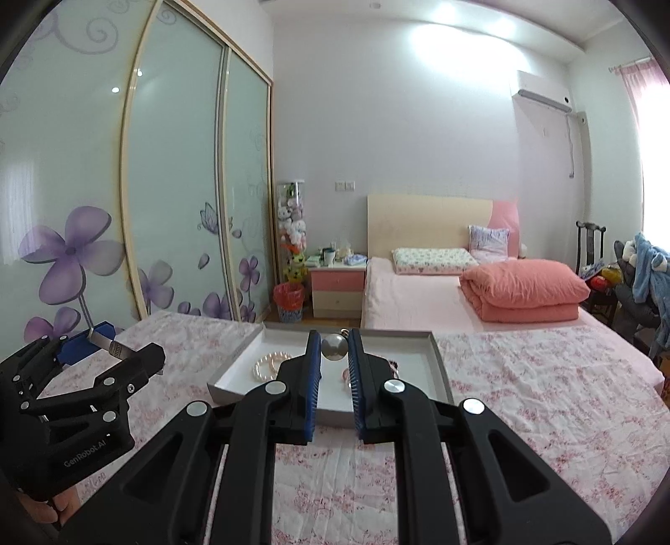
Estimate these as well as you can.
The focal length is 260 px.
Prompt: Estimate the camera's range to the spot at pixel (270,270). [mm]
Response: 2357 millimeters

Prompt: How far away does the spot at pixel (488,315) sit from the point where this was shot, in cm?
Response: 109.5 centimeters

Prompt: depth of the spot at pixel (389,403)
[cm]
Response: 7.0 centimeters

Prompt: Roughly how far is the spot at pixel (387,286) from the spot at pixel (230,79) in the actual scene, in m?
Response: 1.835 meters

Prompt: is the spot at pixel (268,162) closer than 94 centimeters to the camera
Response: no

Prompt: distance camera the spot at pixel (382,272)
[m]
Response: 1.881 meters

